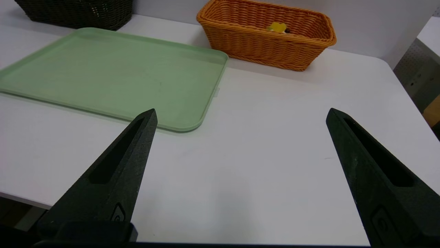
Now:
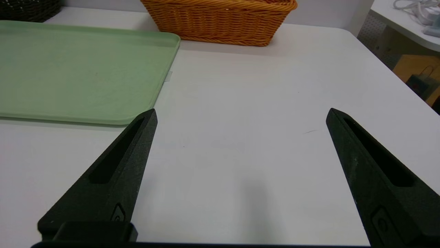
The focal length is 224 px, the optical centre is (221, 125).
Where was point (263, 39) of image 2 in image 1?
[300, 65]
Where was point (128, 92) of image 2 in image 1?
[184, 103]
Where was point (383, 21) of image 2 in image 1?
[427, 53]
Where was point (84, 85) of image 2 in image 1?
[152, 93]
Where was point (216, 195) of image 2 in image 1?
[246, 197]
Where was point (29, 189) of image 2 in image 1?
hidden
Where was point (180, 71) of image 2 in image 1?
[226, 88]
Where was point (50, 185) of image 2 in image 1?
hidden
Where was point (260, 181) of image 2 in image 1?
[280, 193]
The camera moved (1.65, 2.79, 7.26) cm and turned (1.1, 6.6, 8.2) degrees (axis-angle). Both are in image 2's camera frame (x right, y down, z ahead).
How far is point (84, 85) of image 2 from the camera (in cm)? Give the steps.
In image 1: (152, 93)
Lens distortion: small
Corrected for the turn = (152, 93) rotated by (-1.1, -6.6, -8.2) degrees = (119, 109)
Parallax in x = 119 - 84 = 35 px
Pixels from centre = 119 - 221 = -102 px
Depth = (focal length * move right - pixels from centre * move ahead) / parallax = (224 * 1.65 - (-102) * 7.26) / 35 = (369.6 - (-740.52)) / 35 = 1110.12 / 35 = 31.7 cm
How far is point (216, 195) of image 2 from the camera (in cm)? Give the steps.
In image 1: (246, 197)
Lens distortion: small
Corrected for the turn = (246, 197) rotated by (-1.1, -6.6, -8.2) degrees = (231, 199)
Parallax in x = 231 - 216 = 15 px
Pixels from centre = 231 - 221 = 10 px
Depth = (focal length * move right - pixels from centre * move ahead) / parallax = (224 * 1.65 - 10 * 7.26) / 15 = (369.6 - 72.6) / 15 = 297 / 15 = 19.8 cm
